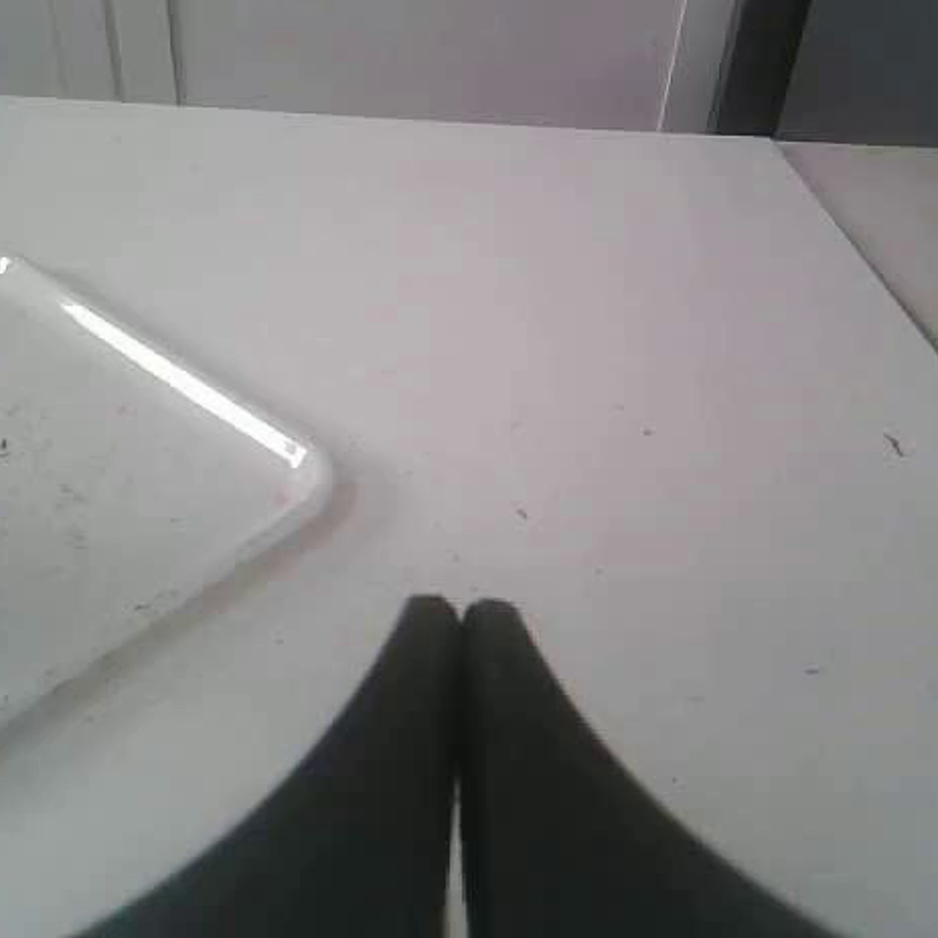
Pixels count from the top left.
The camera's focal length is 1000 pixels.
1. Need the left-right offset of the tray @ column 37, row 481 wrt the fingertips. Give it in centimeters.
left: 15.1
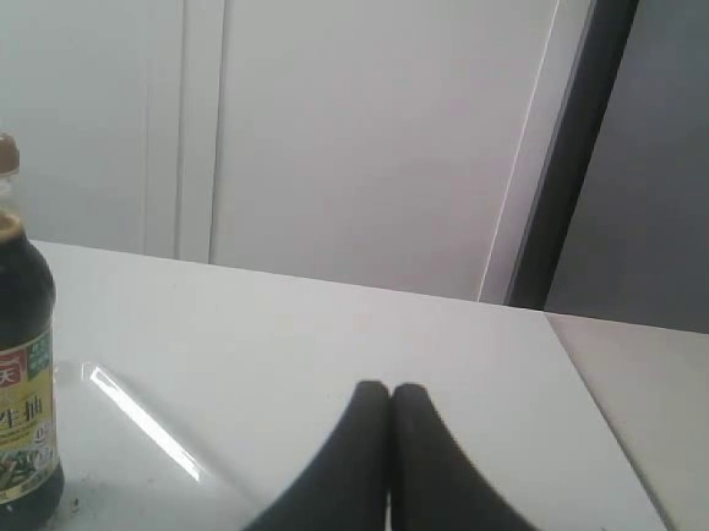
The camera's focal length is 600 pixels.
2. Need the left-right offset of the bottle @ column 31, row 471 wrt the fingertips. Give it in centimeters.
left: 19.6
